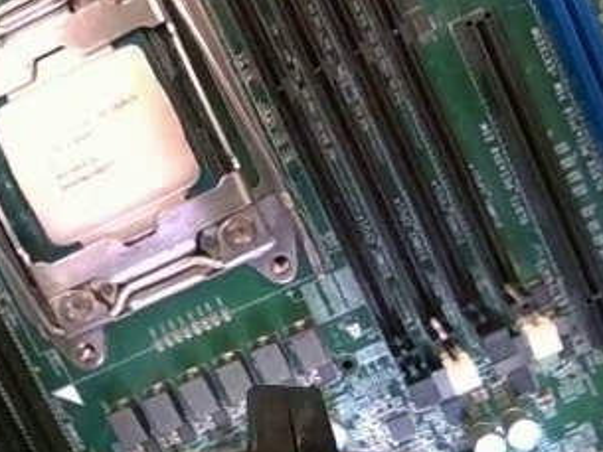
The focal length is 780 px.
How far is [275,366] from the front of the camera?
0.200m

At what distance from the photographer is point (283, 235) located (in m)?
0.199

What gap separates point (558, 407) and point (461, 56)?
0.096 metres

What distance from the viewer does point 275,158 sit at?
19.7 cm

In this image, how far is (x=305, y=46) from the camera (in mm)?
188

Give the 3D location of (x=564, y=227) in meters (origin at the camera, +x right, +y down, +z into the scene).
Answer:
(0.063, 0.000, 0.195)

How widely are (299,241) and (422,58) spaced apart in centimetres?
5.5

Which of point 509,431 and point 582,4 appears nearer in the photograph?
point 582,4

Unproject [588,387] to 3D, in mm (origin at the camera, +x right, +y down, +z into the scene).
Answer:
(75, 42, 213)

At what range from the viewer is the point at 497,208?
0.203 metres

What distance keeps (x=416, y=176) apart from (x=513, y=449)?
0.078 metres

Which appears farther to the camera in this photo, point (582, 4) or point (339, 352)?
point (339, 352)

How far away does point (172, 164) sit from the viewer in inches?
7.43

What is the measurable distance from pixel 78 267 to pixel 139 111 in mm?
42

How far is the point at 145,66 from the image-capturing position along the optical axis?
18.4cm

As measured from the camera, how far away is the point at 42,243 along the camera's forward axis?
195 millimetres

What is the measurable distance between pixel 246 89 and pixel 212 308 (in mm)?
57

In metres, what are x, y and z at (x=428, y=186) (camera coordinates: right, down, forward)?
(0.031, -0.010, 0.196)

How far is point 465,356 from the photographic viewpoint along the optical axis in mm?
191

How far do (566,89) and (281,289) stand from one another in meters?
0.087
